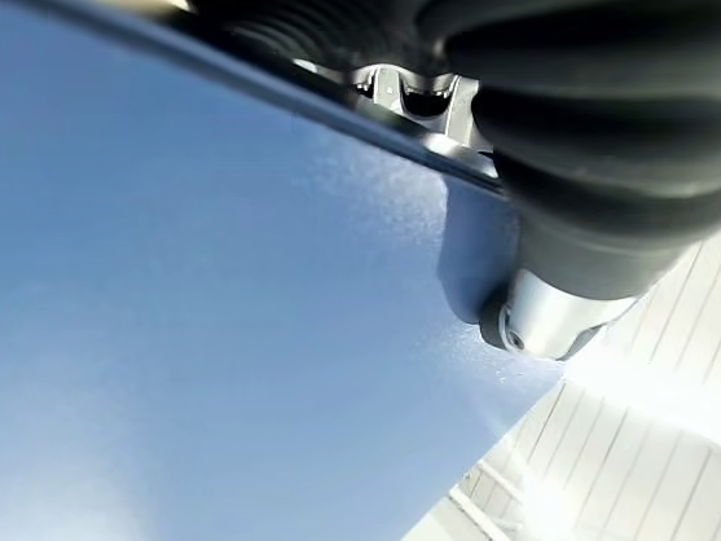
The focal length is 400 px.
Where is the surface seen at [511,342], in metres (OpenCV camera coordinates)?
(0.045, 0.021, 0.117)

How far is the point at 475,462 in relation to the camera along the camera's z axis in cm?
18.7

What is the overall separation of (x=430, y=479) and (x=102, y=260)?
0.164 m

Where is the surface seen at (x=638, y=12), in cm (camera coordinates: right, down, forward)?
(2.9, -2.7, 4.1)

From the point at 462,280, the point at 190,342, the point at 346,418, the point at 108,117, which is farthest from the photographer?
the point at 346,418

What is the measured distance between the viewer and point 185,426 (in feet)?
0.354

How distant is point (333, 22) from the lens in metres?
0.073

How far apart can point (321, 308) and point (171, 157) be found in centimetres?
4.7

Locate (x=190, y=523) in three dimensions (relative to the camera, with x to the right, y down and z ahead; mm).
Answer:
(-56, 85, 139)

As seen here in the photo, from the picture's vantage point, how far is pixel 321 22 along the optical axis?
0.240 feet

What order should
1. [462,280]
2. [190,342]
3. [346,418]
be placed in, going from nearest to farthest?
[190,342]
[462,280]
[346,418]

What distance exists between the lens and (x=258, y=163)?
2.98 inches

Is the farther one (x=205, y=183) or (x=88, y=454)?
(x=88, y=454)

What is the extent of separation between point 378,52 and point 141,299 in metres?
0.066

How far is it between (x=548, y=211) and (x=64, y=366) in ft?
0.313

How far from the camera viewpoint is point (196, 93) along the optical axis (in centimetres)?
6.6

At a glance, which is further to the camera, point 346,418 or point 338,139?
point 346,418

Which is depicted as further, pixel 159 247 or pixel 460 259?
pixel 460 259

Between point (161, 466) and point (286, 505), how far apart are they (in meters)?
0.063

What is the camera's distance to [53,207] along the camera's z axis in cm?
6.8

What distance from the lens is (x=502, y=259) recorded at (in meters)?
0.115

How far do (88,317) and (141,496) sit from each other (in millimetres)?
70

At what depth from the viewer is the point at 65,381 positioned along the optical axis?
0.085 m
